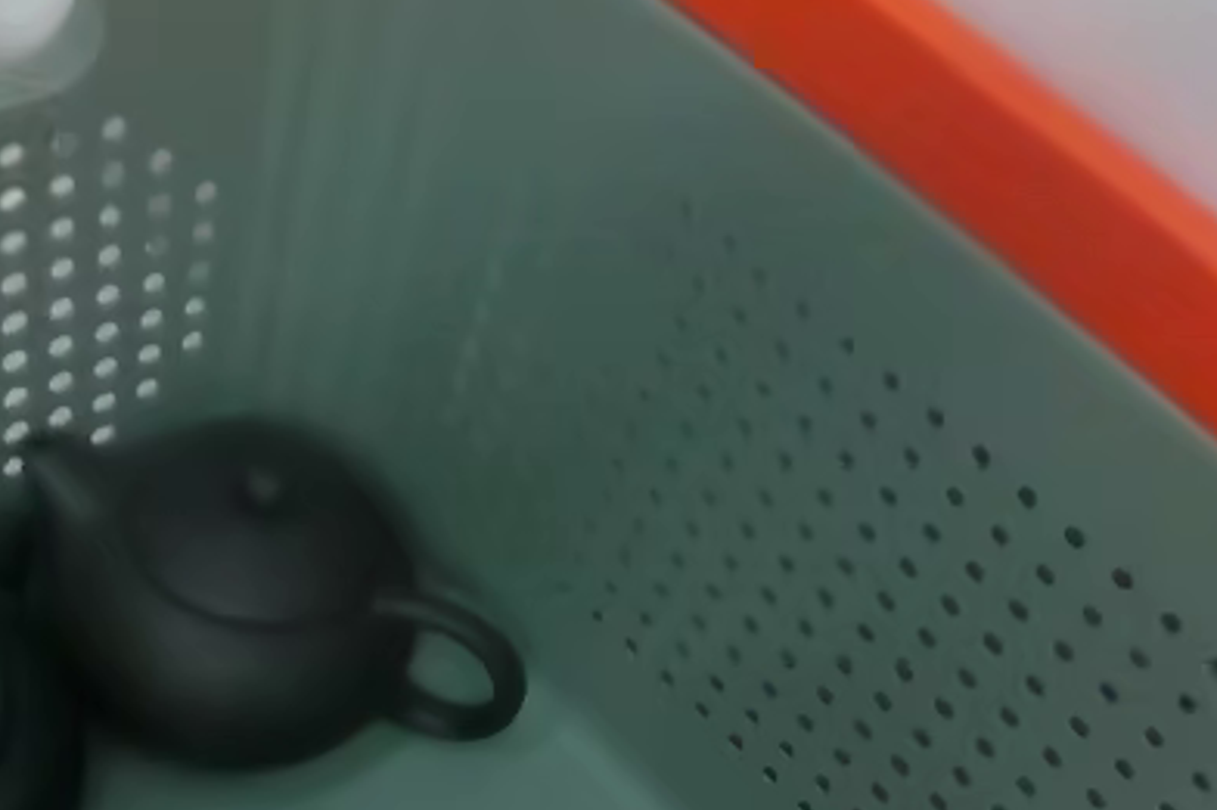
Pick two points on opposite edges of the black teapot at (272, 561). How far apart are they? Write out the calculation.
Physical size ≈ 7.4 cm
Opposite edges: (257, 424), (295, 757)
Size in pixels = √((295 - 257)² + (757 - 424)²) = 335 px
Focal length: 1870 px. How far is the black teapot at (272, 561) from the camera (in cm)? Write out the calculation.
Distance = focal length · physical size / size in pixels = 1870 · 7.4 / 335 = 41.3 cm
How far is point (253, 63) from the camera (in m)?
0.354
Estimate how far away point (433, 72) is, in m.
0.351
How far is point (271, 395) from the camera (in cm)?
42.8
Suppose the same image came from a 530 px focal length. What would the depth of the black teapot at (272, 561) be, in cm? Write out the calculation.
Distance = focal length · physical size / size in pixels = 530 · 7.4 / 335 = 11.7 cm
